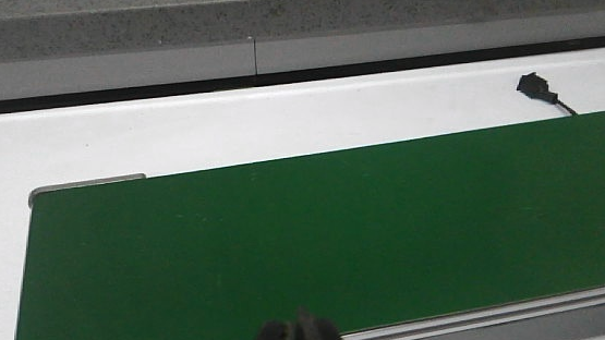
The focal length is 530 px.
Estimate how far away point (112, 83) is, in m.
0.534
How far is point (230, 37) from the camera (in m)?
0.509
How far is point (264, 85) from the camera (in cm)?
56.4
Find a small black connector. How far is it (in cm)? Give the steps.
Location: (533, 85)
Edges: (520, 77), (572, 109)
Span in the image = √((572 − 520)² + (109 − 77)²) = 61 px
Real span ≈ 5.9 cm
Distance = focal length × real span ÷ span in the image = 530 × 5.9 ÷ 61 = 51.3 cm
